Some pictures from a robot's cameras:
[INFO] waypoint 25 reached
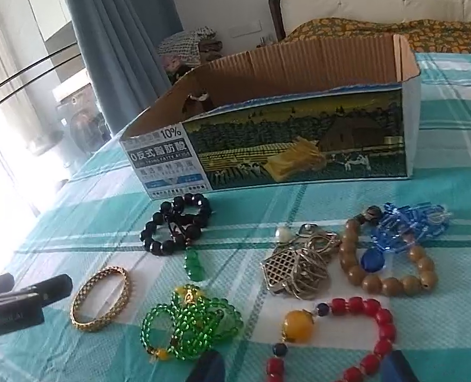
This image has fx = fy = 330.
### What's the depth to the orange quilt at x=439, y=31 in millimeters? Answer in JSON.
{"answer_mm": 1604}

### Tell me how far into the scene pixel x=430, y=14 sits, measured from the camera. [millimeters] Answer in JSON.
{"answer_mm": 1676}

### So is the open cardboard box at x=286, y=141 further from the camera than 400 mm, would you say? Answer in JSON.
{"answer": false}

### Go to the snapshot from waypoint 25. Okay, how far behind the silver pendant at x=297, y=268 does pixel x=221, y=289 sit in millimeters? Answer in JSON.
{"answer_mm": 30}

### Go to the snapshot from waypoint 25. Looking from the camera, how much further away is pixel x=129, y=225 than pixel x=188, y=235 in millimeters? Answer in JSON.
{"answer_mm": 72}

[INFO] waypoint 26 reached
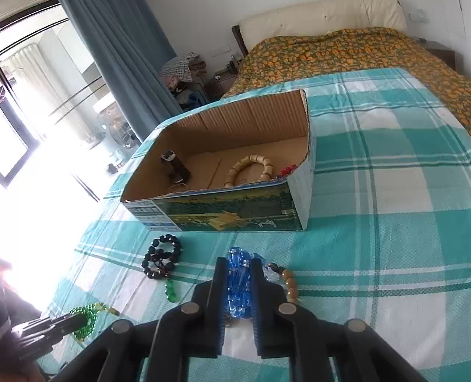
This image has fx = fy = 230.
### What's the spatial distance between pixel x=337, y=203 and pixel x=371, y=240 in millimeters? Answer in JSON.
{"answer_mm": 67}

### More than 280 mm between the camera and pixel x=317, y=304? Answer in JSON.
{"answer": false}

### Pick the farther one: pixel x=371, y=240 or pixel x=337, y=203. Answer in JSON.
{"answer": "pixel x=337, y=203"}

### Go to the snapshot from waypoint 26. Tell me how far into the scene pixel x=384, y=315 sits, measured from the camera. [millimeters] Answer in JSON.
{"answer_mm": 150}

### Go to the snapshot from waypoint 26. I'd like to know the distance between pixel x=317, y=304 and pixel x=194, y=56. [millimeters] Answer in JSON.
{"answer_mm": 2616}

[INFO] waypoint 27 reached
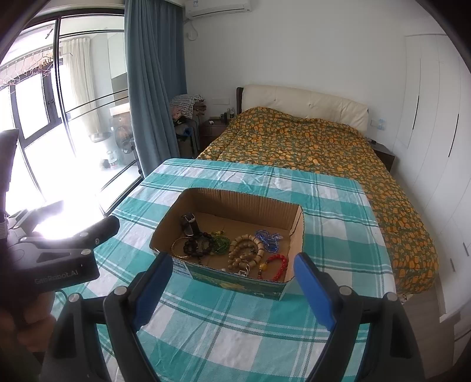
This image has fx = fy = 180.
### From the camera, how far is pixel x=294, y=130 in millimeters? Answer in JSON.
{"answer_mm": 1767}

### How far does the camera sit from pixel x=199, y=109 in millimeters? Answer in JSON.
{"answer_mm": 2215}

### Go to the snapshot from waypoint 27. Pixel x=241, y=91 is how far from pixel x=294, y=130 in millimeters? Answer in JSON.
{"answer_mm": 896}

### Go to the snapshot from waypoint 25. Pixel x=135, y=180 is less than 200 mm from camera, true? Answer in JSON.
{"answer": false}

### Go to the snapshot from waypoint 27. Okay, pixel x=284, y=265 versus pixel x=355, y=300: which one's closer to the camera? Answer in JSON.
{"answer": "pixel x=355, y=300"}

